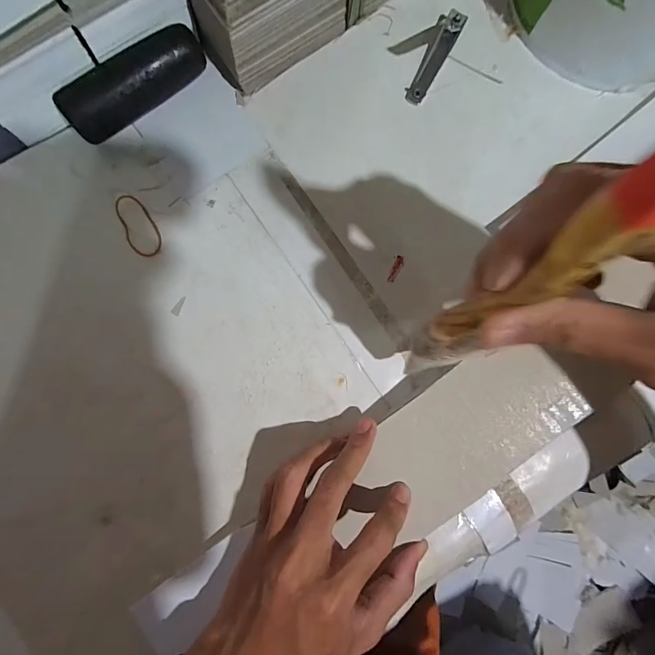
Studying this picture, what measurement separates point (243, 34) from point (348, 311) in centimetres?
19.7

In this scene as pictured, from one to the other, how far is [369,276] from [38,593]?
1.033 ft

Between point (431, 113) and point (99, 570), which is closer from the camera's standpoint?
point (99, 570)

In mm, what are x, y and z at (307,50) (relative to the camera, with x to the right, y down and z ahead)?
(-15, -214, 289)

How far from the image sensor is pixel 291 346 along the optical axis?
0.275 metres

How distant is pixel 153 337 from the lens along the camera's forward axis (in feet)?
0.891

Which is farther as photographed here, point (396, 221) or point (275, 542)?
point (396, 221)

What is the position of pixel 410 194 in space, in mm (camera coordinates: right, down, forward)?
(62, -100, 281)

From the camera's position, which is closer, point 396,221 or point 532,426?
point 532,426

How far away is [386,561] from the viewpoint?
0.804 ft

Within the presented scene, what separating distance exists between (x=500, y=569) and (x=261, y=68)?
43.16 inches

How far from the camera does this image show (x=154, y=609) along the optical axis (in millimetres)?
250

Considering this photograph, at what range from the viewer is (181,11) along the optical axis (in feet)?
0.885

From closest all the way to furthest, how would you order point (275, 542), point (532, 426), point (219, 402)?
point (275, 542)
point (532, 426)
point (219, 402)

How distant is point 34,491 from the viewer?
0.846 ft

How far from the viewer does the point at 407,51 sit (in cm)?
29.1

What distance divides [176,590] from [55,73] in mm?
358

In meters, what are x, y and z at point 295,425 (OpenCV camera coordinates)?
(-0.023, 0.071, 0.272)

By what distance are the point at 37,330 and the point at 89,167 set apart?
0.126 metres

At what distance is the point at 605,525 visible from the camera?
36.32 inches

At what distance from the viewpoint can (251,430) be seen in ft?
0.881

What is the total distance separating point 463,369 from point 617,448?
0.455 feet

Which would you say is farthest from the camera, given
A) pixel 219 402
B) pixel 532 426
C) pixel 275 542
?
pixel 219 402
